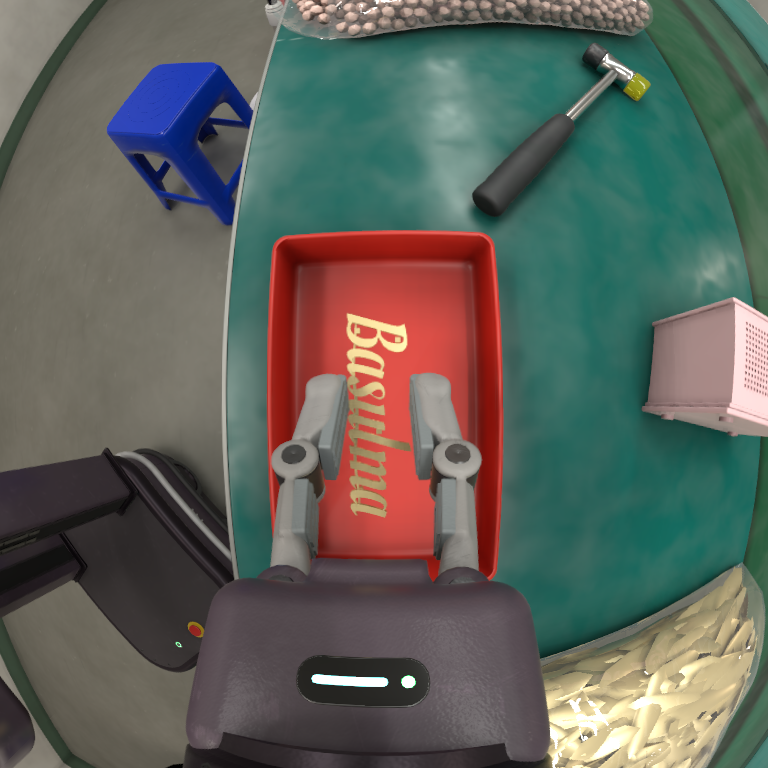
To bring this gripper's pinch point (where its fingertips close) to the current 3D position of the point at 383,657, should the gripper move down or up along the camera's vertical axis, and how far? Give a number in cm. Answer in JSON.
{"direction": "down", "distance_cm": 3.1}

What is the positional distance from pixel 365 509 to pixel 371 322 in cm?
6.7

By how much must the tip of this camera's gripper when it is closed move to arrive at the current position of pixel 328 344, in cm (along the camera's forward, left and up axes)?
(10.0, 3.1, 3.3)

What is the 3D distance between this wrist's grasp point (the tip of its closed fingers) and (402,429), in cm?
9.9

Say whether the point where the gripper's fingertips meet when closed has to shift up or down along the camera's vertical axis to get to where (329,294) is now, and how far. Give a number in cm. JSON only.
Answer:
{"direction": "up", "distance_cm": 6.4}

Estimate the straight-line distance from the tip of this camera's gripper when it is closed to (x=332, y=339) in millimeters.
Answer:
110

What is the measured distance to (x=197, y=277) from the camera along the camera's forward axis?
1.00 metres

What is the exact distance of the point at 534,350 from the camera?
8.66 inches

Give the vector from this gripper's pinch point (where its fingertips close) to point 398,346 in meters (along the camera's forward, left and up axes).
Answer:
(0.010, -0.007, 0.022)

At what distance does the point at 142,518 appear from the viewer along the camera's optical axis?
2.297ft

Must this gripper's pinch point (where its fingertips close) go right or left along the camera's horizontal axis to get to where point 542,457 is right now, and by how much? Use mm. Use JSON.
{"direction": "right", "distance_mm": 102}

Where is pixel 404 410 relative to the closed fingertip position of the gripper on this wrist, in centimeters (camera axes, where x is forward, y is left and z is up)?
(9.7, -1.4, -0.6)

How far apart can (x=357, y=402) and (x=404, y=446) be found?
0.074ft

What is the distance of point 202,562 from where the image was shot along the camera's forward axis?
2.284ft

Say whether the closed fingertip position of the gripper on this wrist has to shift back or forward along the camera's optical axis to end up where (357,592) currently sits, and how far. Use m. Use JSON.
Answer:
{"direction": "back", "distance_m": 0.066}

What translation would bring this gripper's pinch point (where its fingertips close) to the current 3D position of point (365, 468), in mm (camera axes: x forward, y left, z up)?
(9, 5, -21)

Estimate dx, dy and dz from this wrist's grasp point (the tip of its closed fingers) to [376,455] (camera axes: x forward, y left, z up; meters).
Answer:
(0.009, 0.001, -0.016)

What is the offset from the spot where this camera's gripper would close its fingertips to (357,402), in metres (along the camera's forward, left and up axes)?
(0.010, 0.007, 0.003)

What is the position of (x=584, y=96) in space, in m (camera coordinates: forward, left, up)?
(0.211, -0.167, 0.239)
